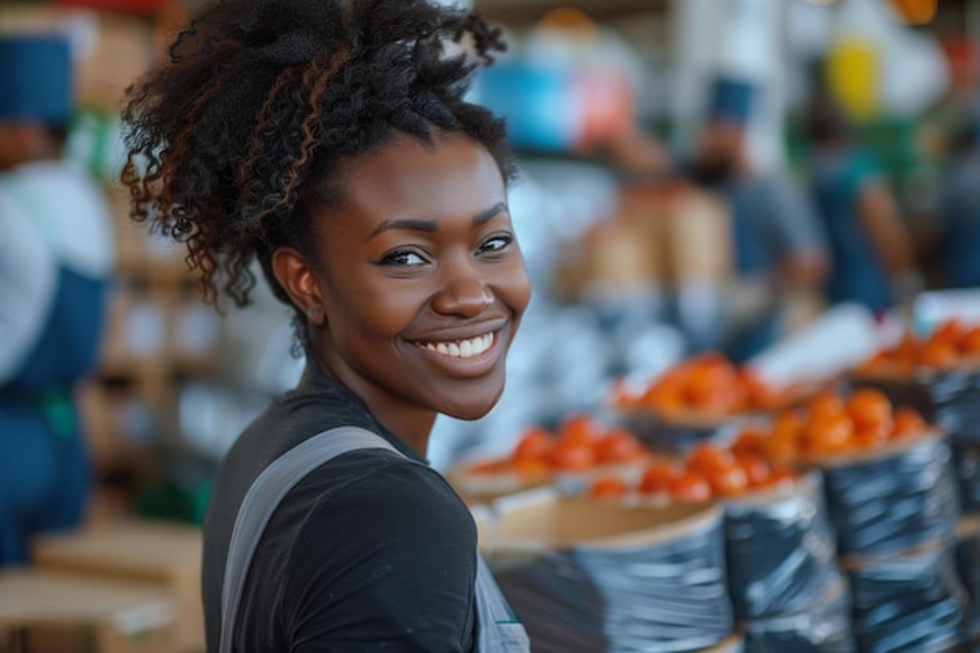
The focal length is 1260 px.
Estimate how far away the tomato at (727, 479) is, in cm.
223.2
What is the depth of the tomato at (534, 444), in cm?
281.4
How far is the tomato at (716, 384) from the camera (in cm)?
328.7
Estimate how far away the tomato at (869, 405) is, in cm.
264.3
